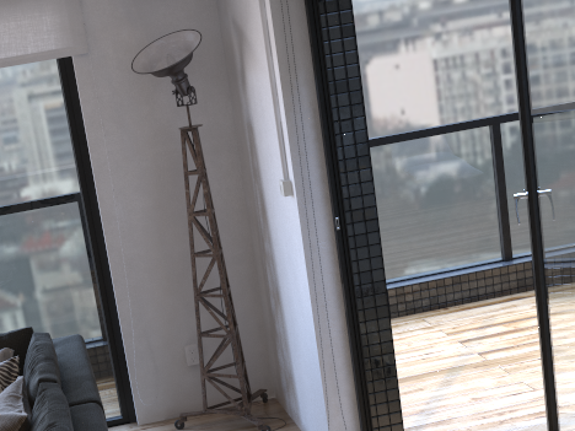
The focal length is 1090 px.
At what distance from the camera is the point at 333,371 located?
4354 mm

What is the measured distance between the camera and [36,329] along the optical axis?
16.7 feet

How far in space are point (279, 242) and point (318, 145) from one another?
0.60 meters

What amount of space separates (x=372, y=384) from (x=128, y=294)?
1332 mm

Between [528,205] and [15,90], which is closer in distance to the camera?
[528,205]

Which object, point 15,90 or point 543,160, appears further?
point 15,90

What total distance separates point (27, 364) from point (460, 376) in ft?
7.33

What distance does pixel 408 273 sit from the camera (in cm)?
665

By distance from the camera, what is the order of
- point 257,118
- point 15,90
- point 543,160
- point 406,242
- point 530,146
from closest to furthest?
1. point 543,160
2. point 530,146
3. point 257,118
4. point 15,90
5. point 406,242

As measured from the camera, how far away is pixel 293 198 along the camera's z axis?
427cm

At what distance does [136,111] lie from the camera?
4.99 m

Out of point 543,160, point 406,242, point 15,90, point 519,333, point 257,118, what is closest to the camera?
point 543,160

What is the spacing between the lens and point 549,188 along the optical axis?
153 inches

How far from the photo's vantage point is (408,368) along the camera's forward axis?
5640 millimetres

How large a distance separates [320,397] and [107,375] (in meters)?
1.28

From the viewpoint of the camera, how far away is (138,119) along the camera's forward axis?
16.4 ft

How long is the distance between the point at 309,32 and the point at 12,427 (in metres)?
1.80

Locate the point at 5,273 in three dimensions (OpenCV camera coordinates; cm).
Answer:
(-133, 27, 502)

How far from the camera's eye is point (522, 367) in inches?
215

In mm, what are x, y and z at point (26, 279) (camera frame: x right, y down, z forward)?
(-1233, 300, 5054)

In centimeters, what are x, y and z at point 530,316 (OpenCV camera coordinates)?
(134, 57, 626)

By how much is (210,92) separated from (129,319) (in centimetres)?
113

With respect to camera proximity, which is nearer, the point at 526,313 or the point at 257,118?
the point at 257,118
